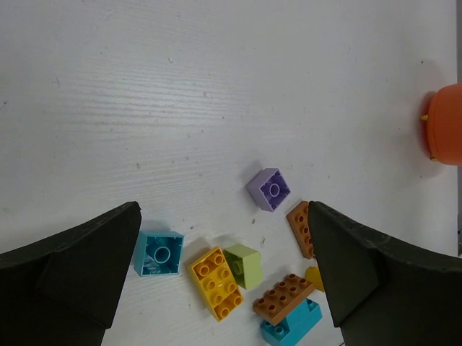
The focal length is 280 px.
On the horizontal axis of the image, the gripper is positioned relative to the yellow-orange lego at (214, 280) on the right.
Direction to move the gripper sideways, toward the pale green lego at (242, 259): right.
The purple lego at (268, 189) is out of line with the gripper, and to fix that it must be moved in the image to the left.
